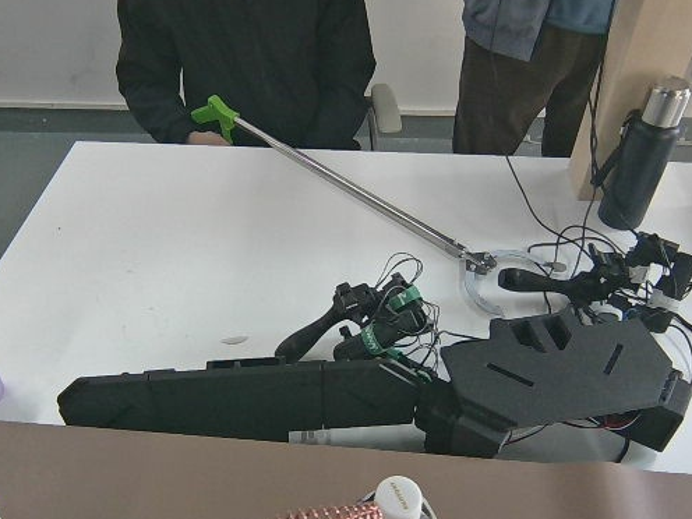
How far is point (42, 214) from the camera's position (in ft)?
3.637

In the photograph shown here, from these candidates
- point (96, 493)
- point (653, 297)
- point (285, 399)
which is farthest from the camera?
point (653, 297)

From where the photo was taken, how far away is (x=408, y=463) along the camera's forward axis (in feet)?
2.133

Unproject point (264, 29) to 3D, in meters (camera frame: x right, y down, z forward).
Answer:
(-0.166, -0.464, 1.327)

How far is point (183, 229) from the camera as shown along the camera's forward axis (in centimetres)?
107.9

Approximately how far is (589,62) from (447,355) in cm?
97.4

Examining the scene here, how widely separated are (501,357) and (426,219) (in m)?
0.418

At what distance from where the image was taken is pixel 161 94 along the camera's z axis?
1.455m

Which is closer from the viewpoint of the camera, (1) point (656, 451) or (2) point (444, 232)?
(1) point (656, 451)

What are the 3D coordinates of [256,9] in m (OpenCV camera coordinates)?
(-0.179, -0.498, 1.306)

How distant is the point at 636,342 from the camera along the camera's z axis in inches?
29.34

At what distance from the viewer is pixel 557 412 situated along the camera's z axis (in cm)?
66.4

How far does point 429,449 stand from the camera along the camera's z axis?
2.454 ft

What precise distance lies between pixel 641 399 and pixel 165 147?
951mm

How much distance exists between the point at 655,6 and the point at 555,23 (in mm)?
470

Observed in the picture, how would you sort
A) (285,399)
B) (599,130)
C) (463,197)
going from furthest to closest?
(463,197), (599,130), (285,399)

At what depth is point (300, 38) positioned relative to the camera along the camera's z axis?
4.449ft

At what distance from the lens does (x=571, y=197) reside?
3.762 feet

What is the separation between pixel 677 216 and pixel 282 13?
827mm

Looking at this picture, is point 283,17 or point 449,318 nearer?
point 449,318

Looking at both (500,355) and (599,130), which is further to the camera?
(599,130)

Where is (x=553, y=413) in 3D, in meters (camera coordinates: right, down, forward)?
(0.210, 0.157, 0.663)

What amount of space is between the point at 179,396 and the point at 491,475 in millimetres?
334
